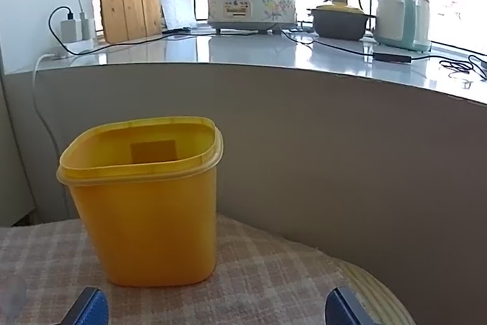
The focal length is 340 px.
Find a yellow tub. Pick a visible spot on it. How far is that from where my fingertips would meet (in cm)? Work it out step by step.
Where the fingertips would meet: pixel (219, 295), depth ~ 12.9 cm
Yellow tub: pixel (139, 180), depth ~ 24.7 cm
Ahead = object depth - fingertip depth = 24.7 - 12.9 = 11.8 cm
Right of the fingertips ~ -5.8 cm
Down from the fingertips ~ -5.3 cm
Distance = sqrt(ahead**2 + right**2 + down**2) = sqrt(11.8**2 + (-5.8)**2 + (-5.3)**2) = 14.2 cm
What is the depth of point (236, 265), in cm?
34.7
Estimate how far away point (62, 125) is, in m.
0.535
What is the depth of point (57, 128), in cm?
54.3
